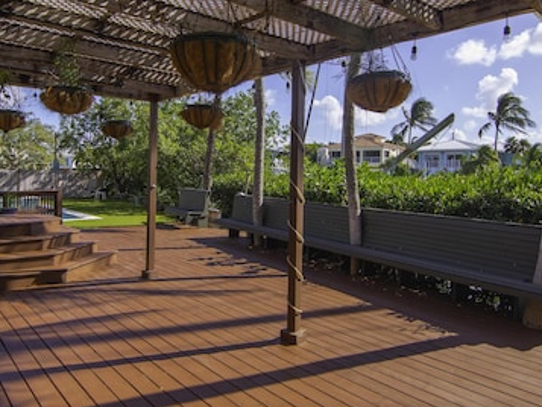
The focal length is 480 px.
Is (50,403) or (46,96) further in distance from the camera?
(46,96)

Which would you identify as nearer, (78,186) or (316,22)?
(316,22)

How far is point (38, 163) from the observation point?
1004 inches

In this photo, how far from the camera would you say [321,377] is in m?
3.16

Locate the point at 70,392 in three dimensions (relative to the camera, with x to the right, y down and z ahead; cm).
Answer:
(-116, 109, 282)

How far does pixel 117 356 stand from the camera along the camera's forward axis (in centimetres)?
338

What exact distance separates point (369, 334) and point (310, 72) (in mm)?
11388

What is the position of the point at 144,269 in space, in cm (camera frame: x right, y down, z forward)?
(-154, 79, 585)

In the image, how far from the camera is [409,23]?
3.53m

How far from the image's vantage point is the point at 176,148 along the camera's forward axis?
14115mm

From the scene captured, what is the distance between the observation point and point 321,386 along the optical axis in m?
3.03

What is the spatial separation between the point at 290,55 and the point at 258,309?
237 cm

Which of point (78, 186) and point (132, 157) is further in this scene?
point (78, 186)

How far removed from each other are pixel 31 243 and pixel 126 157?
1045cm

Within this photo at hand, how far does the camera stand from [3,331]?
12.5 ft

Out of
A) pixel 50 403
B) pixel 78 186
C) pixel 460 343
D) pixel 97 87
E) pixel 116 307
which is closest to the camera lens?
pixel 50 403

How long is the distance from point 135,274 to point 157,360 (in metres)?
2.82

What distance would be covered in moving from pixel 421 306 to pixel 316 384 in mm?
2228

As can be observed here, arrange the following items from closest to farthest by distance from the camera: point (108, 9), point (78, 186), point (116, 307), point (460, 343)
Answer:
point (108, 9), point (460, 343), point (116, 307), point (78, 186)

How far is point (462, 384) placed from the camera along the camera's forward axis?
312 centimetres

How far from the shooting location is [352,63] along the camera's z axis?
5.90 meters

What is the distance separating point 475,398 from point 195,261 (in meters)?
4.53

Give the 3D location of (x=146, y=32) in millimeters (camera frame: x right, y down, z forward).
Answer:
(-1122, -1537, 4169)
